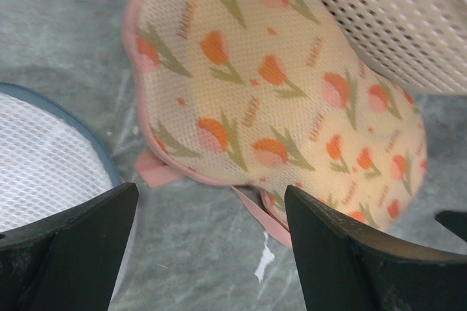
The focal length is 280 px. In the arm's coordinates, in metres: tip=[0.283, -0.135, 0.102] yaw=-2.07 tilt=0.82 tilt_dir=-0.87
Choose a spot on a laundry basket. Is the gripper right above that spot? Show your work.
Laundry basket: pixel (423, 41)
Spot straight below the gripper: (185, 171)
Error right in the picture: about 0.157 m
Error up in the picture: about 0.092 m
Picture right, in the arm's axes = (cos(yaw), sin(yaw)) = (cos(-2.07), sin(-2.07)) = (-0.479, -0.878)
Picture up, in the arm's axes = (-sin(yaw), cos(yaw)) = (0.878, -0.479)
Move = error right * picture right + error up * picture up = 0.157 * (-0.479, -0.878) + 0.092 * (0.878, -0.479) = (0.006, -0.182) m
Goal = tip + move = (0.283, -0.135) + (0.006, -0.182) = (0.289, -0.317) m
Distance to move = sqrt(0.006^2 + (-0.182)^2) = 0.182 m
Lined up (within 0.02 m)? 0.182 >= 0.02, so no
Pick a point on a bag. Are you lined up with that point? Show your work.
Bag: pixel (269, 111)
Spot straight below the gripper: (185, 171)
Error right in the picture: about 0.059 m
Error up in the picture: about 0.044 m
Picture right, in the arm's axes = (cos(yaw), sin(yaw)) = (cos(-2.07), sin(-2.07)) = (-0.479, -0.878)
Picture up, in the arm's axes = (-sin(yaw), cos(yaw)) = (0.878, -0.479)
Move = error right * picture right + error up * picture up = 0.059 * (-0.479, -0.878) + 0.044 * (0.878, -0.479) = (0.010, -0.073) m
Goal = tip + move = (0.283, -0.135) + (0.010, -0.073) = (0.293, -0.208) m
Distance to move = sqrt(0.010^2 + (-0.073)^2) = 0.074 m
Lined up (within 0.02 m)? 0.074 >= 0.02, so no
